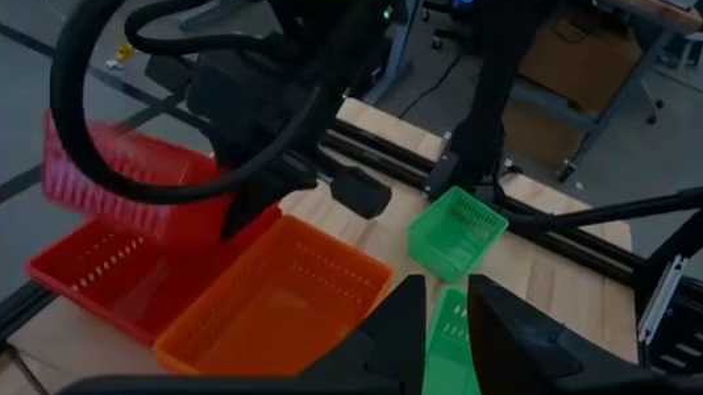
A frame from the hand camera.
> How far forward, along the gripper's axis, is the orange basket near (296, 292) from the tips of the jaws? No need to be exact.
~25 centimetres.
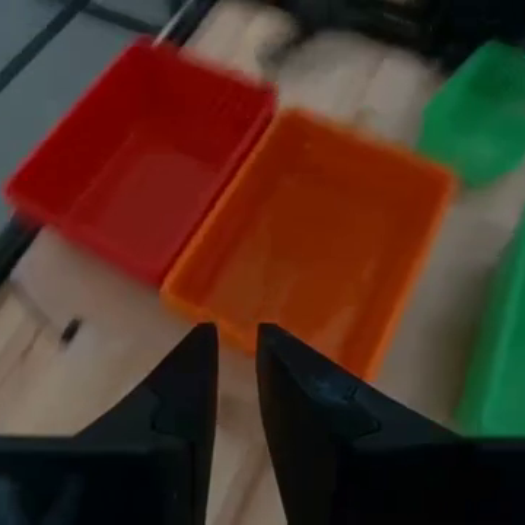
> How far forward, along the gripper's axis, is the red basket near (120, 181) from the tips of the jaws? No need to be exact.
~25 centimetres.
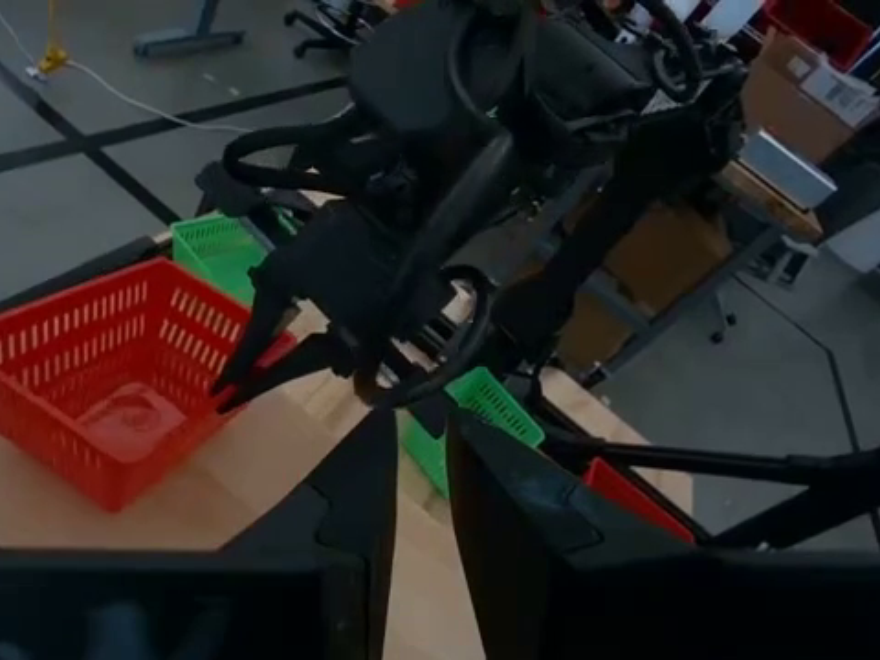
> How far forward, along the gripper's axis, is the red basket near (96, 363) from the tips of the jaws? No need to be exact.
~24 centimetres.
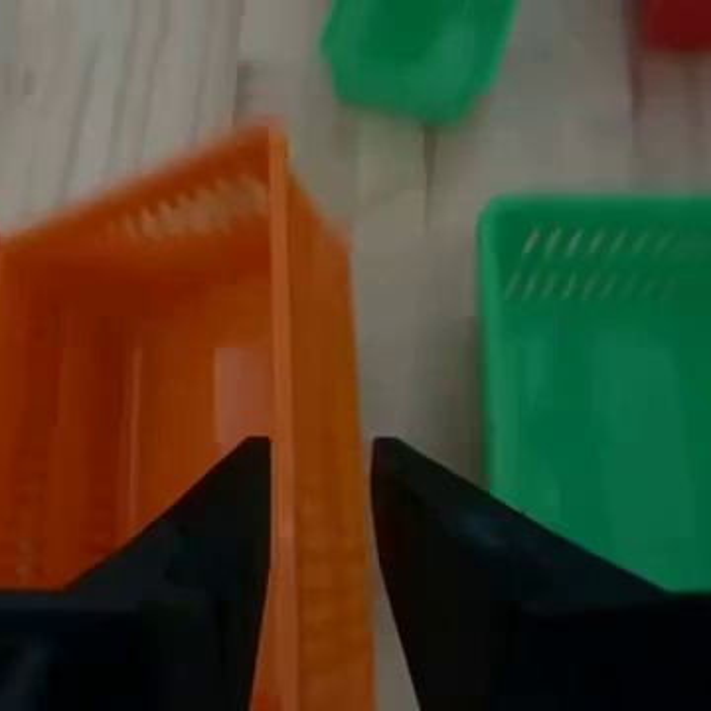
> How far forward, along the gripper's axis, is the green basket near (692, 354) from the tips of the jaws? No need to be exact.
~13 centimetres.
